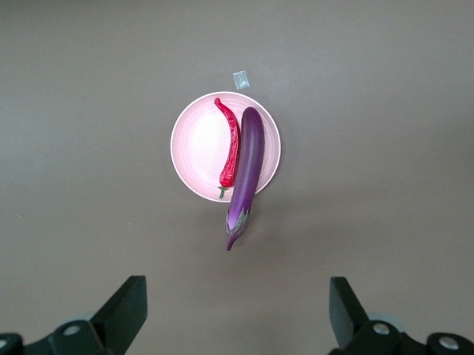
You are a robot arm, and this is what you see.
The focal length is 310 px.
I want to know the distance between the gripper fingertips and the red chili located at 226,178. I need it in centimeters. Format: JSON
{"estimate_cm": 39.4}
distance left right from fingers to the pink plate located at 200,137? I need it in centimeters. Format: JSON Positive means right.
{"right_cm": -9.8}
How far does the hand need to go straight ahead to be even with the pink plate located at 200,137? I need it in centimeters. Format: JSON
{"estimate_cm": 41.6}
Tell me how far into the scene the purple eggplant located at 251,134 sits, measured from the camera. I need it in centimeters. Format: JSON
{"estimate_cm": 51.5}
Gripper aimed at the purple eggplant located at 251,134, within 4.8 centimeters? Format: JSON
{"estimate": false}
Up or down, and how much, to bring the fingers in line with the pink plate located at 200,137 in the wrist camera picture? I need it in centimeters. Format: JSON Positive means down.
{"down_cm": -8.0}
